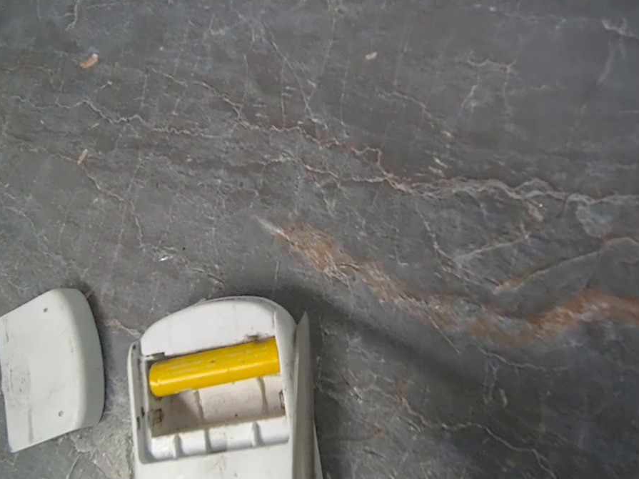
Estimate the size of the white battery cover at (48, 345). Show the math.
Real size ≈ 4.9 cm
Edge pixels: (43, 294), (59, 435)
Apparent size = √((59 − 43)² + (435 − 294)²) = 142 px
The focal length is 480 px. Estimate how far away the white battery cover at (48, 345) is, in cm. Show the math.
Depth = focal length × real size / apparent size = 480 × 4.9 / 142 = 16.6 cm
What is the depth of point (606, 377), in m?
0.130
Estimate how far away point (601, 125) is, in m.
0.141
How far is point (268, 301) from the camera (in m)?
0.149
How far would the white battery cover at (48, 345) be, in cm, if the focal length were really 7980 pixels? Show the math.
Depth = focal length × real size / apparent size = 7980 × 4.9 / 142 = 275.4 cm
